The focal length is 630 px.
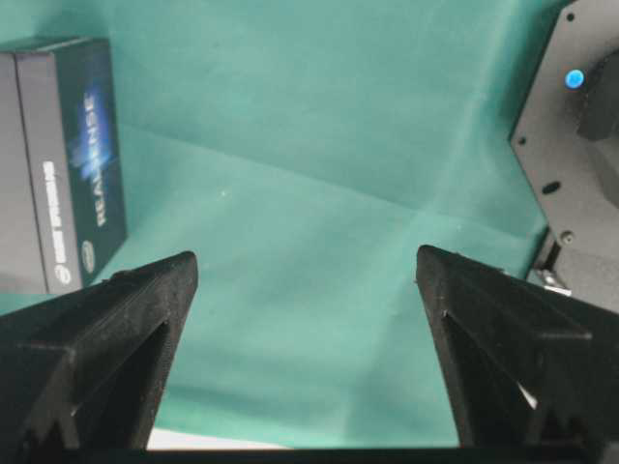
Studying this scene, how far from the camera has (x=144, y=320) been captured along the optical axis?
126 mm

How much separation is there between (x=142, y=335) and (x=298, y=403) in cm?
40.3

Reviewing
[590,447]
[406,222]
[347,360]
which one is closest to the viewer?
[590,447]

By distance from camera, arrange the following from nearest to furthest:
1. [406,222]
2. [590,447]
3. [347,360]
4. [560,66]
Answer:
1. [590,447]
2. [560,66]
3. [406,222]
4. [347,360]

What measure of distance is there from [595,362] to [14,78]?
32.8cm

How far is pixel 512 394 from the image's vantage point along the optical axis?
12.3 cm

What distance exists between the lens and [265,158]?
1.436 feet

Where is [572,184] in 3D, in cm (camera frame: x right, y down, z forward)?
(17.7, -3.7, 41.7)

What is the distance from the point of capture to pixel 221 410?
0.517 metres

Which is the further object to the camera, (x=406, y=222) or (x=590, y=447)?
(x=406, y=222)

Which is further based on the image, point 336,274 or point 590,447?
point 336,274

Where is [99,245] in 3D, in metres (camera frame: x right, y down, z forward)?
(-0.133, 0.003, 0.405)

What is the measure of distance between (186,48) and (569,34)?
0.788 ft

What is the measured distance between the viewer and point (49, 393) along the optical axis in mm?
88

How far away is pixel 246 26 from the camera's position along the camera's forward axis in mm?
406

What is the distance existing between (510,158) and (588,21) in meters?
0.098

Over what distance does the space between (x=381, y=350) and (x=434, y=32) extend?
0.784ft

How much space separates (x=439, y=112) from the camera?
421mm

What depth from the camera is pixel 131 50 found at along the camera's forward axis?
0.413 m

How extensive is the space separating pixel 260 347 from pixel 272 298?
0.045 metres

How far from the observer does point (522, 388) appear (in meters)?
0.102

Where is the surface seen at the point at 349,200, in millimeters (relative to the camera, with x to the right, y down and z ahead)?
(31, -28, 447)
